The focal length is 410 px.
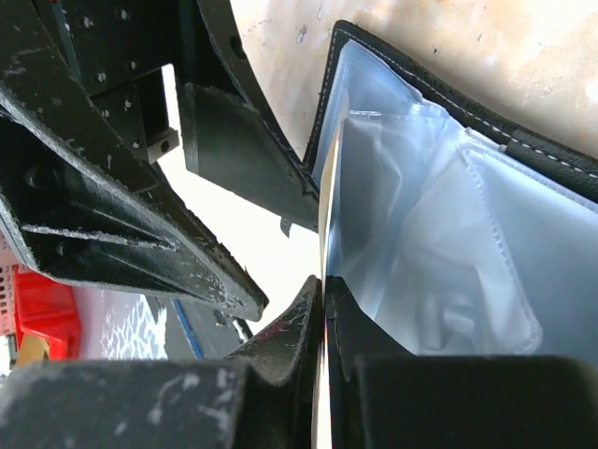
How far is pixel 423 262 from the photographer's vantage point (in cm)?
13.7

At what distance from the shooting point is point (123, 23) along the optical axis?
0.144m

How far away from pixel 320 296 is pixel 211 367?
9.0 cm

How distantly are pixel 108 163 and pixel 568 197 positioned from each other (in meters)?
0.123

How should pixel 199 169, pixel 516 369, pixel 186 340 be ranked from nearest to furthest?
pixel 516 369 → pixel 199 169 → pixel 186 340

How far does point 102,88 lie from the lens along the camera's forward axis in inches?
5.75

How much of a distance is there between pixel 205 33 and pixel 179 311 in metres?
0.242

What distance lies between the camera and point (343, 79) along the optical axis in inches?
6.40

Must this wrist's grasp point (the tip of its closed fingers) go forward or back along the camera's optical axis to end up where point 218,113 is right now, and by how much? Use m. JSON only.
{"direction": "forward", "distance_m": 0.020}

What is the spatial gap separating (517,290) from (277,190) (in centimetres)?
10.4

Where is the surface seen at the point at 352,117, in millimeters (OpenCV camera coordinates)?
(21, -40, 152)

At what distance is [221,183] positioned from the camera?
19.3 centimetres

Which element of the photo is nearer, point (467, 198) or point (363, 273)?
point (467, 198)

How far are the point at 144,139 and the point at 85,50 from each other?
43mm

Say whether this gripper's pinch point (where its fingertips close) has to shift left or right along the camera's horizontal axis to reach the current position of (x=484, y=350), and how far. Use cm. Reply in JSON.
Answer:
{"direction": "right", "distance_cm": 4.7}

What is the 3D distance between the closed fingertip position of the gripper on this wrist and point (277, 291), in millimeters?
86

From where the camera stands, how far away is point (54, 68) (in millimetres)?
108

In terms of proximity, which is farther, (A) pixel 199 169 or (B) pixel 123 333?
(B) pixel 123 333

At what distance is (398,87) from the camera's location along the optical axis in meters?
0.141

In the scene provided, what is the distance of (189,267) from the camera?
137mm

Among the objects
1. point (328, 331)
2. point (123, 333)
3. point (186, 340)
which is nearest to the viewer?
point (328, 331)

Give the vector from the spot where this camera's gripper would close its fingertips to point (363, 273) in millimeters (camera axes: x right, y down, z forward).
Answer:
(15, -2, 7)

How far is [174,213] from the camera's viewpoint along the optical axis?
0.406ft

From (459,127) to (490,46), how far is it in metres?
0.027

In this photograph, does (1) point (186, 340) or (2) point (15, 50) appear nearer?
(2) point (15, 50)

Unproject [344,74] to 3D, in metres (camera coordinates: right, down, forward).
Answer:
(0.018, -0.060, 0.162)

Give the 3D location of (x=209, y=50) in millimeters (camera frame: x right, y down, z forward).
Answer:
(-33, -65, 155)
